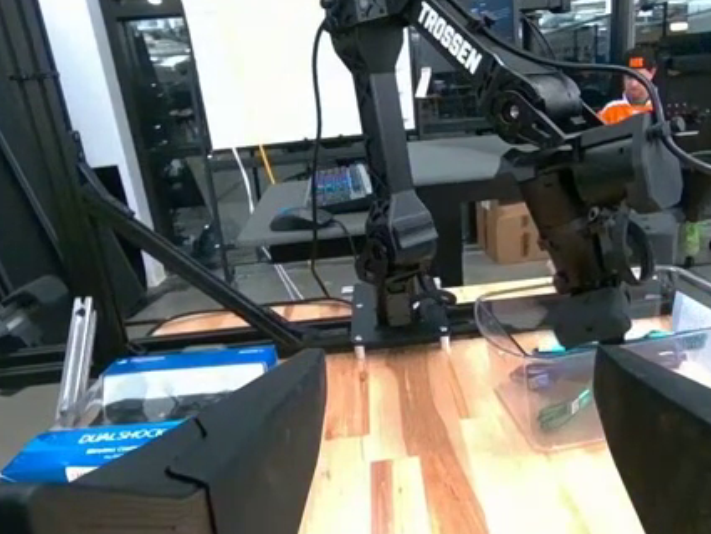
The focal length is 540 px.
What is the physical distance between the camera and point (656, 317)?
604 millimetres

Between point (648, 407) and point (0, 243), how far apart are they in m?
2.951

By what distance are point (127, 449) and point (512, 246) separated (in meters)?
3.037

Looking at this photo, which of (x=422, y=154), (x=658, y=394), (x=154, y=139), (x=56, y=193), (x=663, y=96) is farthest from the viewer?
(x=154, y=139)

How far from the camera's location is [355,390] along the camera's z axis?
0.596 m

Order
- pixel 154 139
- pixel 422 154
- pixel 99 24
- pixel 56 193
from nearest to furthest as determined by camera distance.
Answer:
pixel 56 193
pixel 422 154
pixel 99 24
pixel 154 139

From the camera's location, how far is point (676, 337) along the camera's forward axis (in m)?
0.434

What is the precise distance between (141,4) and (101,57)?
0.390 metres

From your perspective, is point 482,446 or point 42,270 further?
point 42,270

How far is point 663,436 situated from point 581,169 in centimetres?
40.6

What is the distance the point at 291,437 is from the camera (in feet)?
0.278

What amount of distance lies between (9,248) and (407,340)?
251.2 cm

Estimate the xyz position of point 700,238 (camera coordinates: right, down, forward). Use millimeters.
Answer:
(2119, -176, 3108)

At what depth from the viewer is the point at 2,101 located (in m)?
2.689

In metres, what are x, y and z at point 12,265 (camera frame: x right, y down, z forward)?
(-1.521, -0.006, 2.600)

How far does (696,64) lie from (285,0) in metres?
1.929

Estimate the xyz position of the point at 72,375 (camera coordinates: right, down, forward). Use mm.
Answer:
(-298, 116, 611)

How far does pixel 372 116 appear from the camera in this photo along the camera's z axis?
0.620 meters

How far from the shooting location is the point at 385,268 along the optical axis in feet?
2.175

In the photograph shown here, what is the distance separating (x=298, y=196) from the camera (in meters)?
1.244

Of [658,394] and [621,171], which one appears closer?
[658,394]

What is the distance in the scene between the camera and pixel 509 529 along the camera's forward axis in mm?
384

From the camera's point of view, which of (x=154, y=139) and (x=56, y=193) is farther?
(x=154, y=139)
